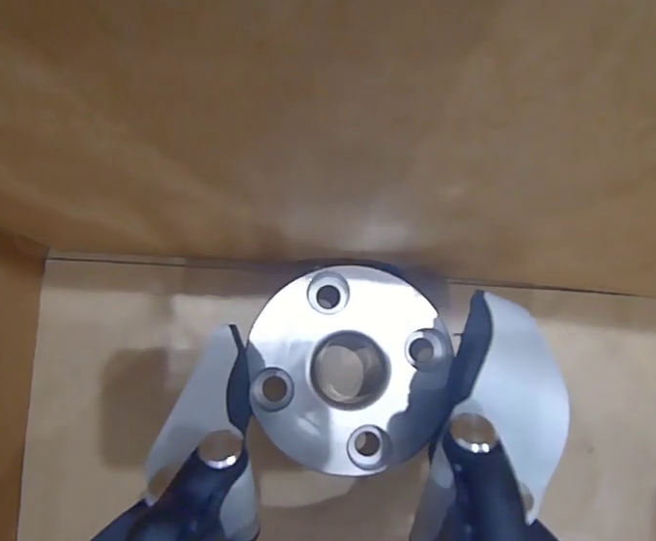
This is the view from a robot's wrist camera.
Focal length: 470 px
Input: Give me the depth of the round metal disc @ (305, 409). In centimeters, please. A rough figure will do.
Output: Looks like 11 cm.
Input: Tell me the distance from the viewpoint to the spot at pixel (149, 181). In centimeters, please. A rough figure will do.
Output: 9 cm.
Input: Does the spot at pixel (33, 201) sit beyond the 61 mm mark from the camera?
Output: yes
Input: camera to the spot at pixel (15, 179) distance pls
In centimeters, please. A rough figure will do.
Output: About 9 cm from the camera.
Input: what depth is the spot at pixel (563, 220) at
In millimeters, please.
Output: I'd say 93 mm.
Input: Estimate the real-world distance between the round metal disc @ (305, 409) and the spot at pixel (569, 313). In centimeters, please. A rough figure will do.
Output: Best guess: 9 cm.
